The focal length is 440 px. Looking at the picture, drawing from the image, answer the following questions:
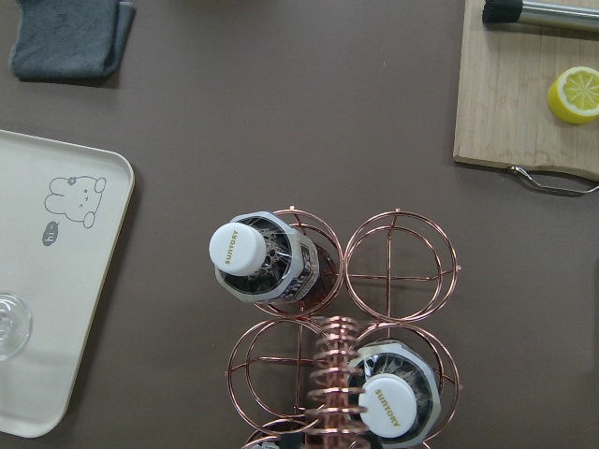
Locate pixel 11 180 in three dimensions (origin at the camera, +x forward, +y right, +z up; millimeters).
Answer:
(497, -330, 54)

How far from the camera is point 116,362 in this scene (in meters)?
0.453

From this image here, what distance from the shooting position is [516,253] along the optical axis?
46.6 cm

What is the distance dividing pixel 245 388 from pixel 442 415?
0.199m

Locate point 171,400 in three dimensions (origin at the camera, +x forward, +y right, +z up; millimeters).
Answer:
(444, -131, -178)

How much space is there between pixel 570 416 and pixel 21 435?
21.56 inches

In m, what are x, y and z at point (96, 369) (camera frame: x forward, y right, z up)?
(0.452, -0.211, -0.149)

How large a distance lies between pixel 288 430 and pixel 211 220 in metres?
0.231

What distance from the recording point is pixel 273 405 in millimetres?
441

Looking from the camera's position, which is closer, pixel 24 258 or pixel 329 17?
pixel 24 258

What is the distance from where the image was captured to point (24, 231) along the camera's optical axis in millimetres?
484

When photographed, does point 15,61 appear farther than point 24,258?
Yes

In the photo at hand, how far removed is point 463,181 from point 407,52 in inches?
6.69

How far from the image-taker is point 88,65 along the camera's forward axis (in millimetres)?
508

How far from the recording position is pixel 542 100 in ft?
1.612

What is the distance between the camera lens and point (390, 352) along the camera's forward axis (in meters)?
0.329

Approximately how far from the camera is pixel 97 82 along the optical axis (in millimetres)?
520

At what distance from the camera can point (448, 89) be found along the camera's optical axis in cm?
50.7

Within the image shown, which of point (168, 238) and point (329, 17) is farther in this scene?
point (329, 17)

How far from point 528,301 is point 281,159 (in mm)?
306

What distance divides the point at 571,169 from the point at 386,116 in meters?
0.210
